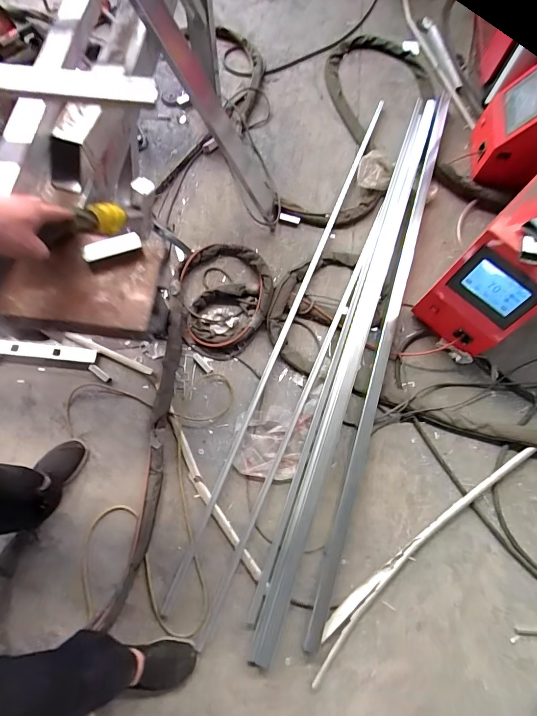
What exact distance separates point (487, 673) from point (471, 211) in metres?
1.415

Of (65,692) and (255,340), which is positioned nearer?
(65,692)

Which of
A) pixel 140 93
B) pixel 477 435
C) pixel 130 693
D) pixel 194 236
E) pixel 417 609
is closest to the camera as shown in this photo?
pixel 140 93

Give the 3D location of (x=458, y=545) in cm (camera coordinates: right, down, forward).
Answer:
(53.9, 53.2, 107.1)

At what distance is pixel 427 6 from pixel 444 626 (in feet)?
8.181

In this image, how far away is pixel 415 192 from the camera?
1380 mm

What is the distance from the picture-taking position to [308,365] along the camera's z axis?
3.956 feet

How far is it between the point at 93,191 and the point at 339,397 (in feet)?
2.749

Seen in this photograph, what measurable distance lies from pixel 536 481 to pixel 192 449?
40.58 inches

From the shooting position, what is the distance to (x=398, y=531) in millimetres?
1083

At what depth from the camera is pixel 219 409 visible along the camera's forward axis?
116.9 cm

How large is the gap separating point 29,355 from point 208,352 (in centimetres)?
56.1

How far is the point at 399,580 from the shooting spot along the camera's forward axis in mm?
1054

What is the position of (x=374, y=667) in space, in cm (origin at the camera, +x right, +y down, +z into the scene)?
(27.3, 80.1, 97.9)

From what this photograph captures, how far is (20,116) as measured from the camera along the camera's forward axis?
566 millimetres

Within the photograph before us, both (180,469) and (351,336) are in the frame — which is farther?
(351,336)

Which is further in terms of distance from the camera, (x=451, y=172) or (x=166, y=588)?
(x=451, y=172)

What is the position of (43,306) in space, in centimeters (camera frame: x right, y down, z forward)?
(-33.0, -7.6, 55.5)

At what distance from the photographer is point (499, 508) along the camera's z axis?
43.71 inches

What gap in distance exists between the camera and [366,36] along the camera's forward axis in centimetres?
160.5

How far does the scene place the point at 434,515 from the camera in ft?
3.596

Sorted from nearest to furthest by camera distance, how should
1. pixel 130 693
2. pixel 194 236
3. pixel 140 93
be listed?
pixel 140 93, pixel 130 693, pixel 194 236

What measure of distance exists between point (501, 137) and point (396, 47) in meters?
0.710
